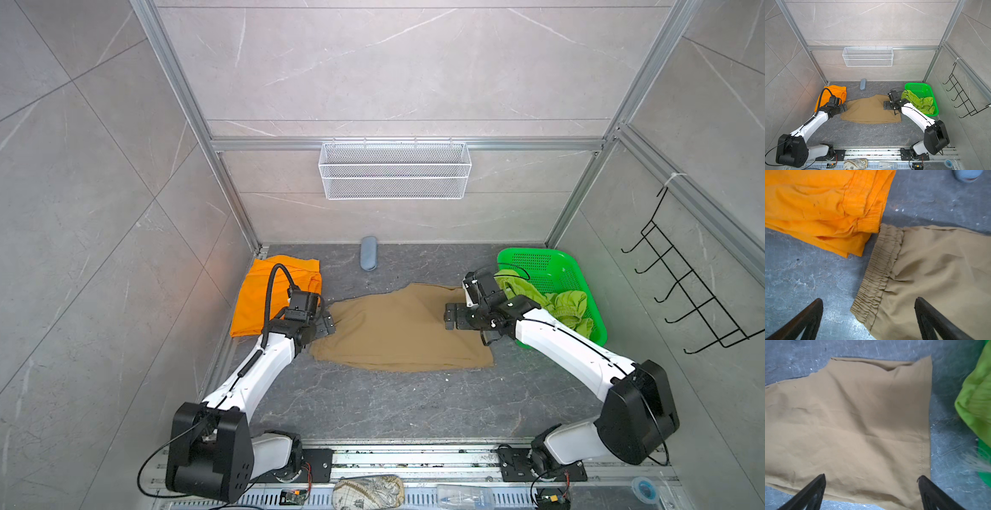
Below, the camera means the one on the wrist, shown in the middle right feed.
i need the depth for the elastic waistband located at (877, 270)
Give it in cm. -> It's about 16.5cm away.
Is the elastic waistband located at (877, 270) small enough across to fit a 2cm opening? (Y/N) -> N.
